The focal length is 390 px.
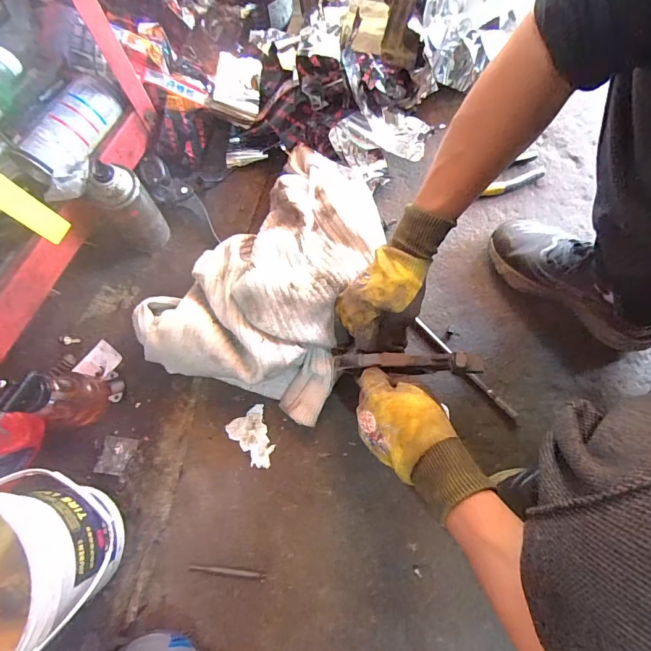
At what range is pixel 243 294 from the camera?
0.467 m

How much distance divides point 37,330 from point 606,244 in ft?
2.551

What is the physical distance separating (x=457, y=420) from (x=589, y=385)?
0.656 feet

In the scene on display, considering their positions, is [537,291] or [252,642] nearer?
[252,642]

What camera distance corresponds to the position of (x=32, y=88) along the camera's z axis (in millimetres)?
570

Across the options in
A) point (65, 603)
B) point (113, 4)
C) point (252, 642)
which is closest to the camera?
point (65, 603)

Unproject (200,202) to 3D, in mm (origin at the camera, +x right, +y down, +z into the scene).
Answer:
(-200, -197, 621)

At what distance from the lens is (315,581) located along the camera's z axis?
0.486 meters

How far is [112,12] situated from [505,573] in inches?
31.69

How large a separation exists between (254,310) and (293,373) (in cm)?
12.5

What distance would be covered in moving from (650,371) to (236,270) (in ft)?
1.945

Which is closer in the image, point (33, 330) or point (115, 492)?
point (115, 492)

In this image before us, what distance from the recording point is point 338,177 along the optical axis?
0.604 m

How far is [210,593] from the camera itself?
0.481 meters

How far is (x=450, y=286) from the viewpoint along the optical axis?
0.596 m

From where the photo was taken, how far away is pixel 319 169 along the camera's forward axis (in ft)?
1.905

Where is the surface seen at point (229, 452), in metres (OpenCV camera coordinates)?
(-0.131, 0.173, 0.530)

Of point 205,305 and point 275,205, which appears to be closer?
point 205,305

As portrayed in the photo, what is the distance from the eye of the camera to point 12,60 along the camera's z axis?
509 millimetres

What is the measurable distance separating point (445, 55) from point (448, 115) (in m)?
0.095

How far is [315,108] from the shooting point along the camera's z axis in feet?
2.037

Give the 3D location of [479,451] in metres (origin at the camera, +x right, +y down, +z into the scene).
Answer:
(0.210, 0.172, 0.530)

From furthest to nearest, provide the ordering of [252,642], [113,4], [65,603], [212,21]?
[212,21]
[113,4]
[252,642]
[65,603]
